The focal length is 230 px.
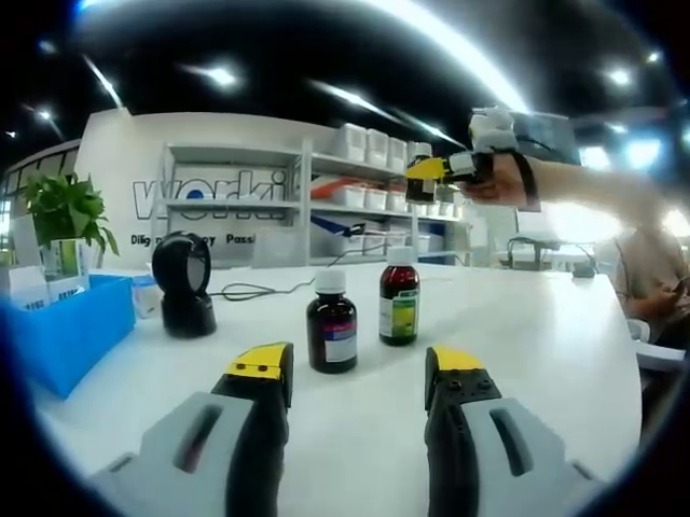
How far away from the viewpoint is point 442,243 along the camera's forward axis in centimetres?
340.8

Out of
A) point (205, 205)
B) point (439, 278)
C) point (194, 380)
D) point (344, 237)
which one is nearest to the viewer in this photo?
point (194, 380)

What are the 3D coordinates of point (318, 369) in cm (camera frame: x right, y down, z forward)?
(-3.1, 11.2, 19.3)

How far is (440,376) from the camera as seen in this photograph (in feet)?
0.25

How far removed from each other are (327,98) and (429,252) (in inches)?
97.28

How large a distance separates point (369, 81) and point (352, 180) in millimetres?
1240

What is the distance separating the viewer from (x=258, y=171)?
2162 millimetres

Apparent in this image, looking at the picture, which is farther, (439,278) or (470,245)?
(470,245)

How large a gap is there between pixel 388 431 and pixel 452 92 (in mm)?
3174

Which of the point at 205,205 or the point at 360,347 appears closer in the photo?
the point at 360,347

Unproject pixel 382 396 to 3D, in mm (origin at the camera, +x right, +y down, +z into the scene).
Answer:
(25, 117, 156)

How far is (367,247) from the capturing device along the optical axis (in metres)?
2.58

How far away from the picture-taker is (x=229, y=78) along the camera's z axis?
1.60 meters

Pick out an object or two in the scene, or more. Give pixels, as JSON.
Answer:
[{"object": "blue bin", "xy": [59, 329]}]

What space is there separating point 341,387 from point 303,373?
4.2 cm

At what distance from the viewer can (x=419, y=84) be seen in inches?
82.35

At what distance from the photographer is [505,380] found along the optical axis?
0.15 meters

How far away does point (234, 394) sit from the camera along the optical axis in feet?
0.21
